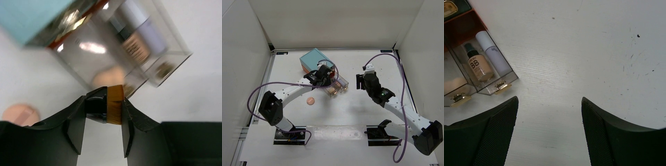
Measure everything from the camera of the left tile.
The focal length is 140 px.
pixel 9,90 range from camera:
233 mm.
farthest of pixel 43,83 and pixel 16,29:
Pixel 43,83.
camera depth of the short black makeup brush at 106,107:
132 mm.
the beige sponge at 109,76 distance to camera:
230 mm.
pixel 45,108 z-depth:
254 mm.
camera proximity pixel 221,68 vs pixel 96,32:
Pixel 96,32.
